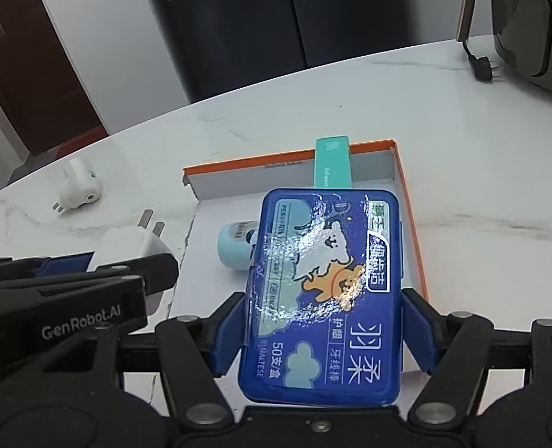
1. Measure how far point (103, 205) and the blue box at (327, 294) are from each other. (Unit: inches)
about 18.3 inches
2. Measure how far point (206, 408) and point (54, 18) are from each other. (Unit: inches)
about 56.6 inches
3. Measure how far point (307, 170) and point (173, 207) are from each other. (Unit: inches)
about 6.8 inches
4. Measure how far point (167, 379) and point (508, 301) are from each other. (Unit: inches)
about 11.7 inches
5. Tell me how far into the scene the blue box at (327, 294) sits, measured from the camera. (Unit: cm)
about 12.9 centimeters
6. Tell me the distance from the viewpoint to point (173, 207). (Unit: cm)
about 46.5 centimeters
